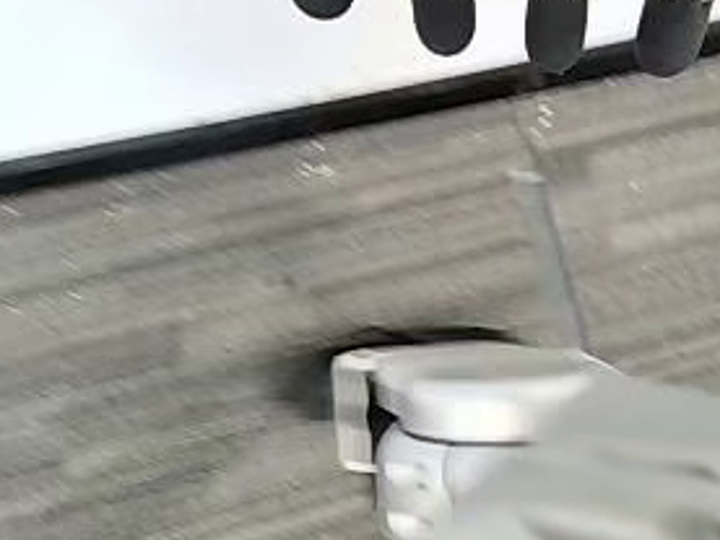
Need the farther of the spot at pixel (422, 271) and the spot at pixel (14, 24) from the camera. Reply in plain English. As for the spot at pixel (422, 271) and the spot at pixel (14, 24), the farther away is the spot at pixel (422, 271).
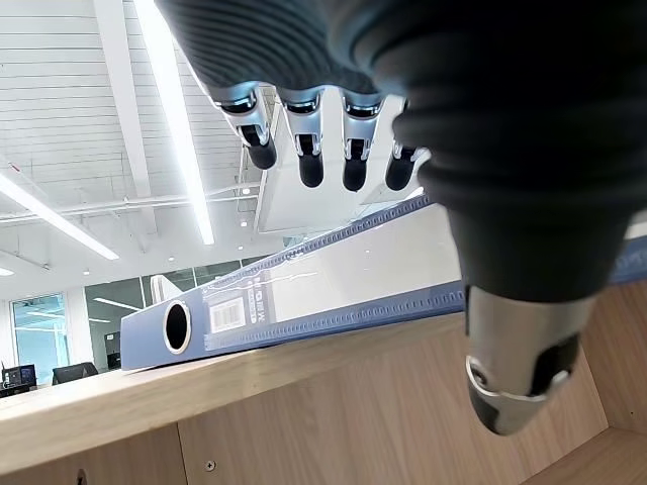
Need the farther of the spot at pixel (308, 266) and the spot at pixel (476, 393) from the camera. Reply in plain English. As for the spot at pixel (308, 266) and the spot at pixel (476, 393), the farther away is the spot at pixel (308, 266).
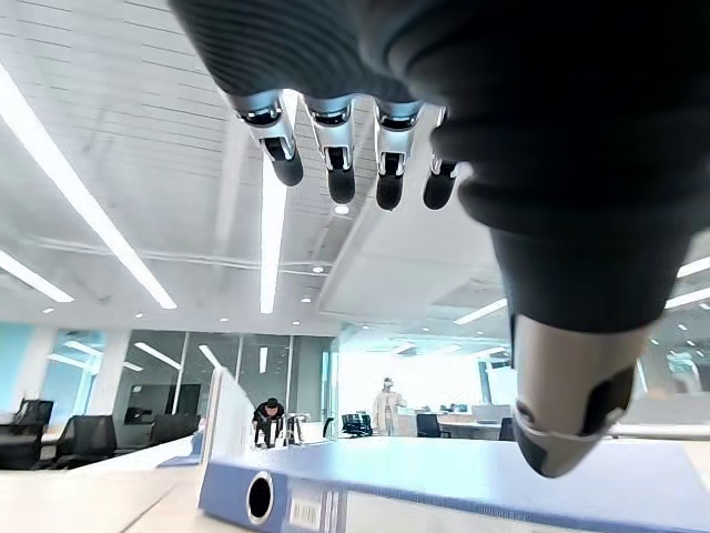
Need the farther of the spot at pixel (166, 146) and the spot at pixel (586, 440) from the camera. Reply in plain English. As for the spot at pixel (166, 146) and the spot at pixel (586, 440), the farther away is the spot at pixel (166, 146).
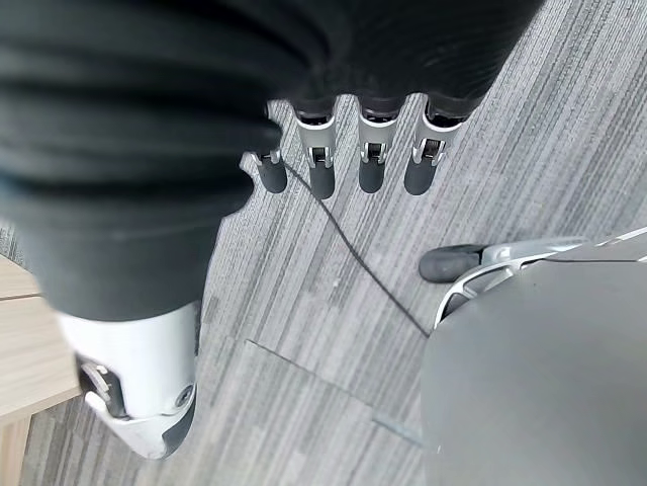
Need the farther of the spot at pixel (140, 300) and the spot at pixel (347, 387) from the camera. Reply in plain English. As for the spot at pixel (140, 300) and the spot at pixel (347, 387), the farther away is the spot at pixel (347, 387).
